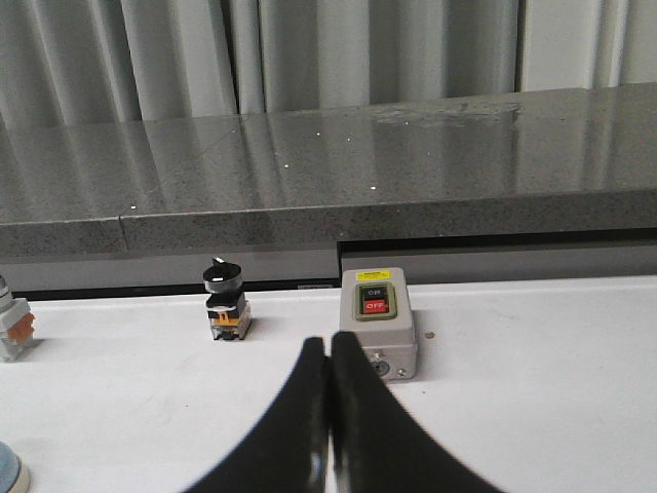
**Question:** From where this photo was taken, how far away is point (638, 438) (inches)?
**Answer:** 13.0in.

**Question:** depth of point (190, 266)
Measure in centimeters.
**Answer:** 54.8cm.

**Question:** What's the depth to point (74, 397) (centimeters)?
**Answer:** 41.6cm.

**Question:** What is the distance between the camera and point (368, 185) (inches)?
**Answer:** 22.0in.

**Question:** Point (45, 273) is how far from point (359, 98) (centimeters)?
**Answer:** 73.3cm.

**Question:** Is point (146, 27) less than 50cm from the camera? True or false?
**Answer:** False.

